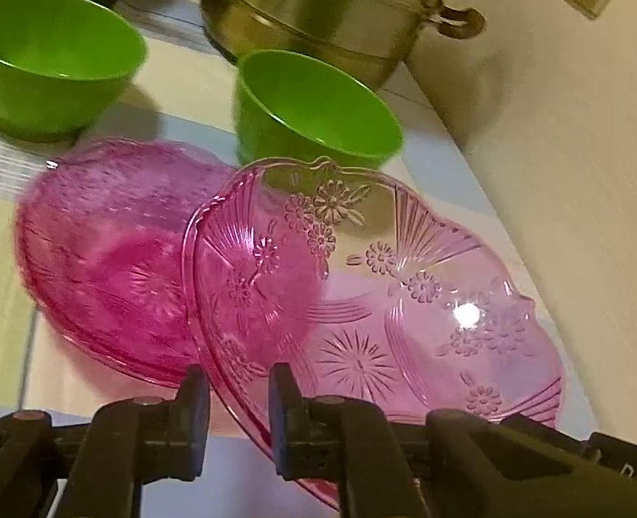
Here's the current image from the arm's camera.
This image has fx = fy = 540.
Q: From the camera, how far is pixel (x=493, y=210)? Measure in cm. Answer in a sentence.
A: Pixel (x=493, y=210) sits about 62.0 cm away.
Q: In this image, is pixel (x=120, y=110) over 20 cm away from the camera?
A: Yep.
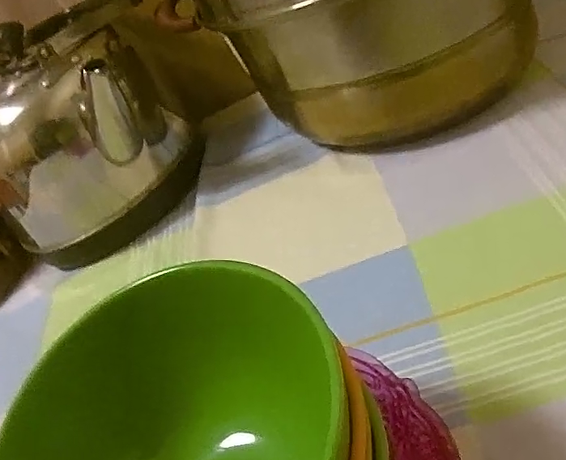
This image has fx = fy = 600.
Q: From the camera, how far is pixel (x=338, y=229)? Measure in cm. Answer in a sentence.
A: Pixel (x=338, y=229) sits about 44.8 cm away.
Q: In this image, is pixel (x=42, y=304) over 90 cm away from the camera?
A: Nope.
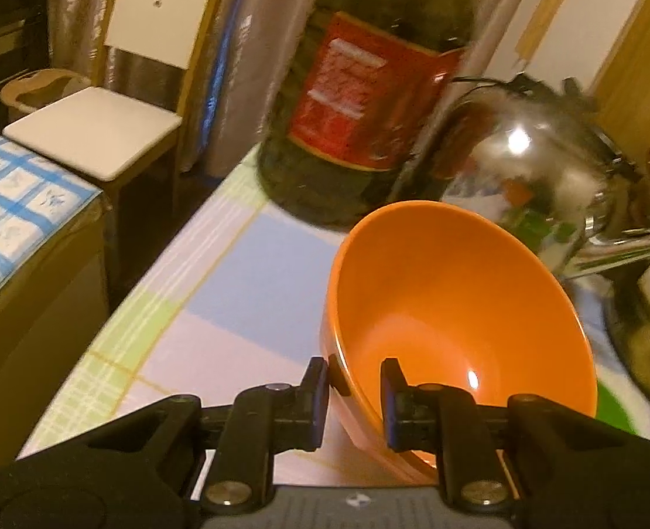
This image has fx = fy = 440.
Q: From the camera, how far is pixel (x=571, y=243)? Measure in cm. Answer in a sentence.
A: Pixel (x=571, y=243) sits about 39.1 cm away.
Q: In this image, is pixel (x=197, y=13) over 200 cm away from the camera?
A: Nope.
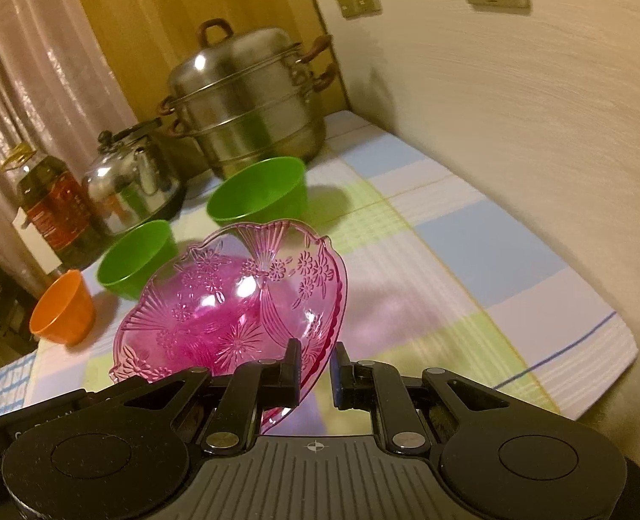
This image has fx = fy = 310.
Q: From the camera, how far is pixel (x=466, y=283)? Measure in cm. Answer in a sentence.
A: Pixel (x=466, y=283) sits about 29.9 cm away.
Q: In this image, is pixel (x=269, y=227) over 50 cm away from the camera?
A: Nope.
